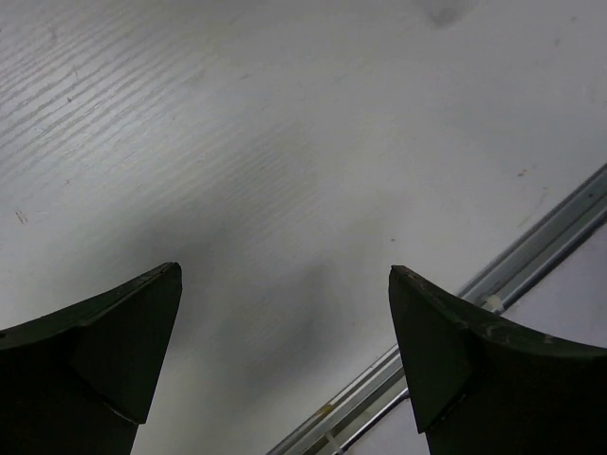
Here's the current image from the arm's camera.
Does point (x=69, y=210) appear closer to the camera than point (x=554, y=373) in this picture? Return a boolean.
False

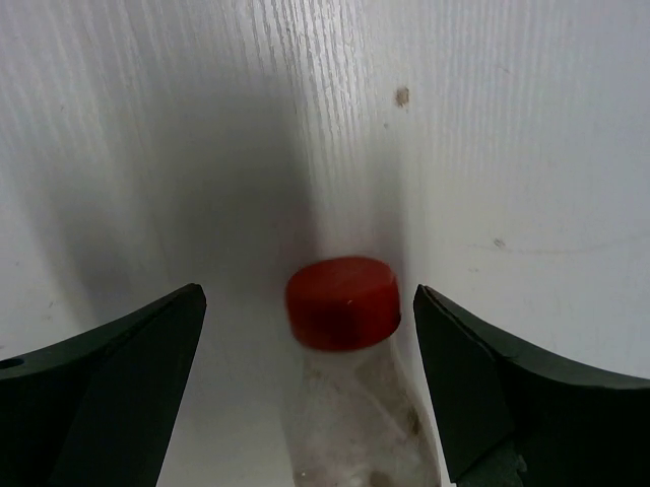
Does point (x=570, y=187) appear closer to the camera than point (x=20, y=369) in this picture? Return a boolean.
False

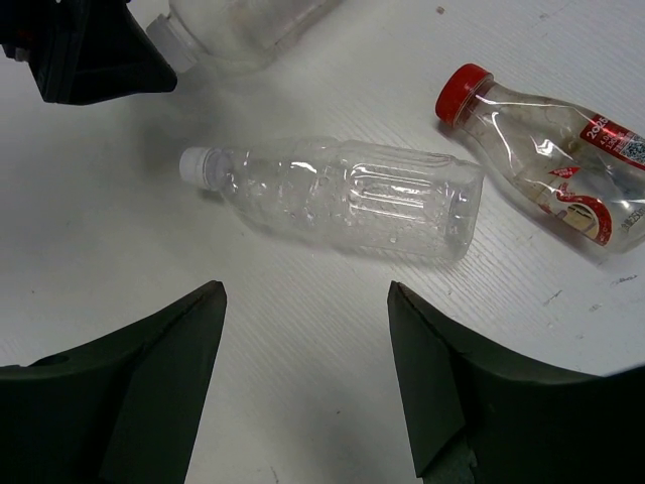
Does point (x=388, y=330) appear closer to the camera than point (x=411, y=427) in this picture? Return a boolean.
False

